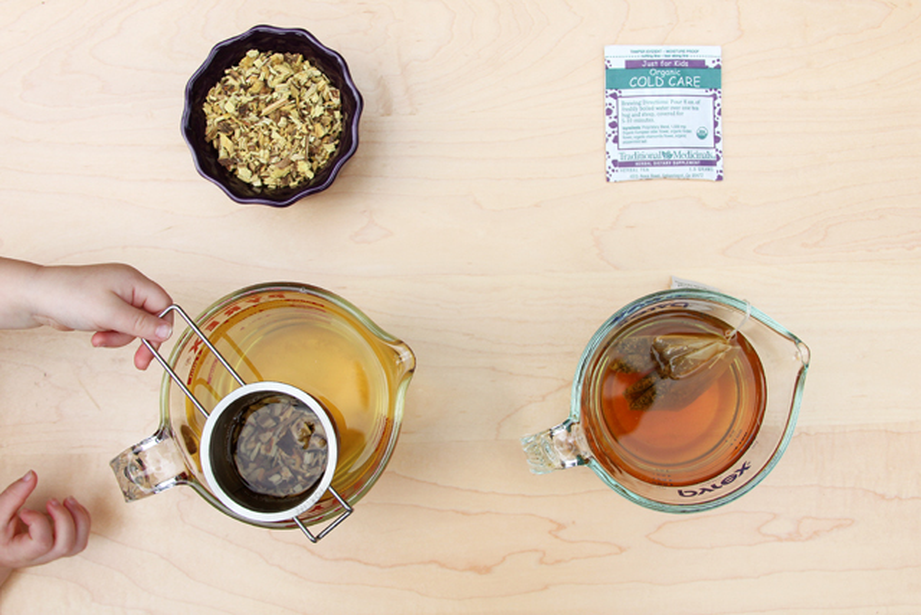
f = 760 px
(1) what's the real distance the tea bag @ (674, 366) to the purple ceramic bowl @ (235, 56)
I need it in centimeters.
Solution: approx. 29.0 cm
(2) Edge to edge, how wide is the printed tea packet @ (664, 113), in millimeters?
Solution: approx. 68 mm
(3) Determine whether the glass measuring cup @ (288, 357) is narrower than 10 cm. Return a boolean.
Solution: false
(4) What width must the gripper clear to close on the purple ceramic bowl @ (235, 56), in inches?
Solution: approx. 3.8 in
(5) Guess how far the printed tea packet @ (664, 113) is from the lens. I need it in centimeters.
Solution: approx. 44.2 cm
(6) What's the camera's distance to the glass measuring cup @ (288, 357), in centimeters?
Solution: approx. 39.0 cm
